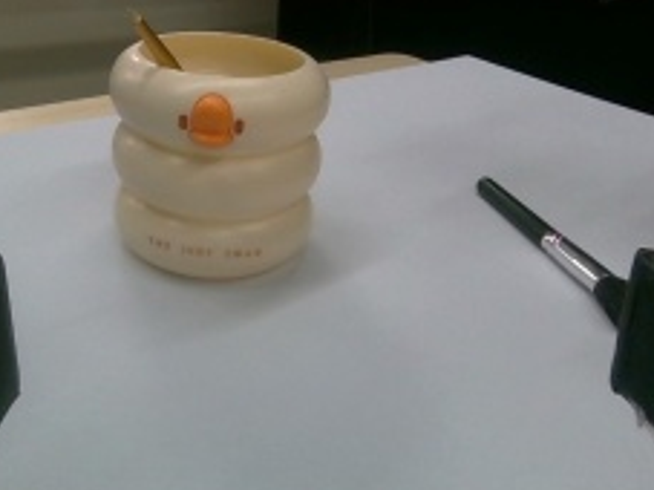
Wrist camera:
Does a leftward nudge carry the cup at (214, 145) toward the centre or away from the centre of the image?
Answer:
away from the centre
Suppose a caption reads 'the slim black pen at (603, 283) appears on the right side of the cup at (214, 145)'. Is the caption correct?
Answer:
yes
